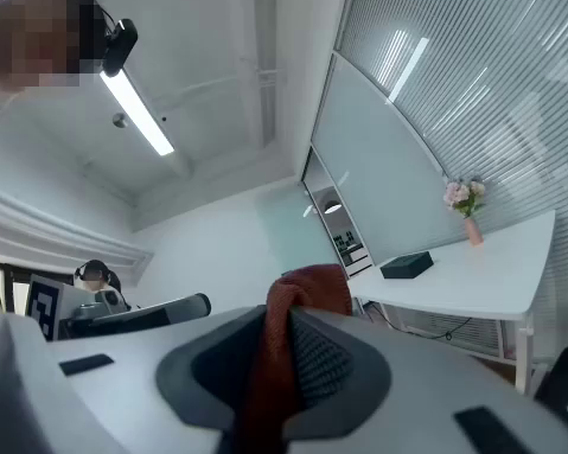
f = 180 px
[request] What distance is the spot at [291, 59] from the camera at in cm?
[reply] 155
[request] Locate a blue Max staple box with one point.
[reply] not in view
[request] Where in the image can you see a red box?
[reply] no red box in view
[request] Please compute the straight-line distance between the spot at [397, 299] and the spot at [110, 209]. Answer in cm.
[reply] 357
